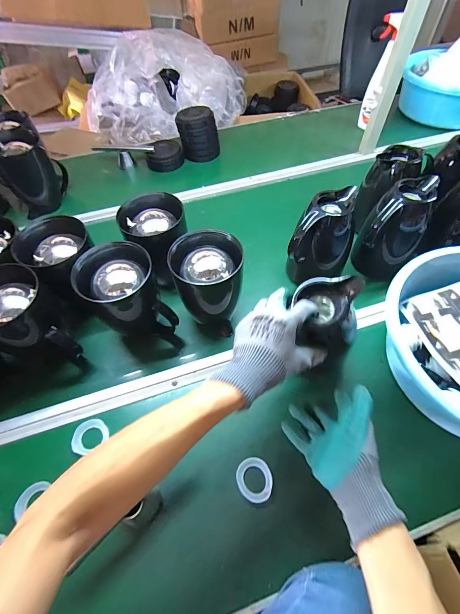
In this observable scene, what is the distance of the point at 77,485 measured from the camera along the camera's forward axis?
0.872ft

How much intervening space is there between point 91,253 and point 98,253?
11 millimetres

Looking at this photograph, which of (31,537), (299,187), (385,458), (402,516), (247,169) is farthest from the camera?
(247,169)

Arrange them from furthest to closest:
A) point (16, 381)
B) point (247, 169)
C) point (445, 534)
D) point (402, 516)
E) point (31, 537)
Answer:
point (247, 169) > point (16, 381) > point (445, 534) > point (402, 516) > point (31, 537)

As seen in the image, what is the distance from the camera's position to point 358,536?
321mm

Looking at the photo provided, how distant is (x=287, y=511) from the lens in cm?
47.4

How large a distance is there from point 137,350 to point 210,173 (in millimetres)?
732

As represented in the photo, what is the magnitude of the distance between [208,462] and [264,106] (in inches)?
73.64

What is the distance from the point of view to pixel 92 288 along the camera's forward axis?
51.9 centimetres

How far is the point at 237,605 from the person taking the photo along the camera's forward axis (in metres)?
0.412

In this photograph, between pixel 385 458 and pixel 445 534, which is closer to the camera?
pixel 445 534

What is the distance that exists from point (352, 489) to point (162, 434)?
222mm

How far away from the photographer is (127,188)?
39.98 inches

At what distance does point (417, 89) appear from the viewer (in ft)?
3.599

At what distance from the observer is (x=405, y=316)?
0.573 m

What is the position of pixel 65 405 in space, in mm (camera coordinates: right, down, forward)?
(-302, 182, 551)

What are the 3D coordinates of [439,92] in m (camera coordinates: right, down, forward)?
(0.745, -0.761, 1.067)

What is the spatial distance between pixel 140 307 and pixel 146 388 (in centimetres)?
15.6

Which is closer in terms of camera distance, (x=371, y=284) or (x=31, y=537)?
(x=31, y=537)

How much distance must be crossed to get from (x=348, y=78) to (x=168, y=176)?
130.8 centimetres

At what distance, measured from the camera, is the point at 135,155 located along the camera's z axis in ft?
3.253

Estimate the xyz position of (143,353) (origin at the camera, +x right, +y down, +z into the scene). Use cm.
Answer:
(-18.4, 9.8, 63.5)

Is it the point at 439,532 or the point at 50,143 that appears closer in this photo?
the point at 439,532
